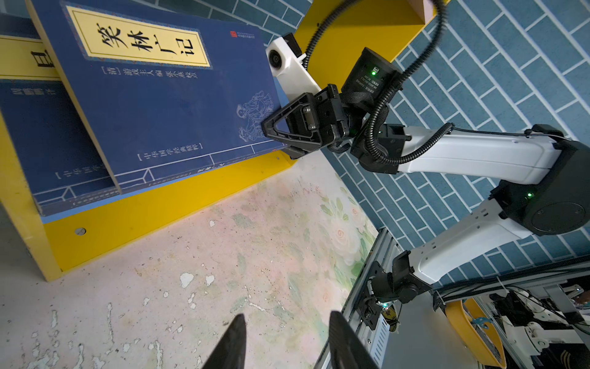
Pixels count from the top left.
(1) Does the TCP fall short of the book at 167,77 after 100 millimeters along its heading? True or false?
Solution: true
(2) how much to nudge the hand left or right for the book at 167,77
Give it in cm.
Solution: 9.7 centimeters to the left
